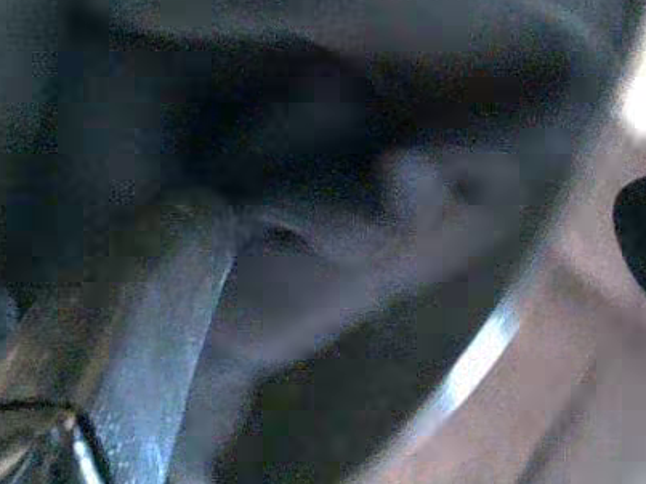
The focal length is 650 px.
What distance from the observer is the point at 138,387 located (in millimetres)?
64

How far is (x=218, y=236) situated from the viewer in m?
0.09

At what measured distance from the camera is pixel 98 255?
0.234 ft

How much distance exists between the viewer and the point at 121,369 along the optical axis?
62 mm

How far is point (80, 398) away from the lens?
2.30 inches

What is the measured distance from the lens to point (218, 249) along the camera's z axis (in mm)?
87

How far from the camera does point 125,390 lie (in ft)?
0.20
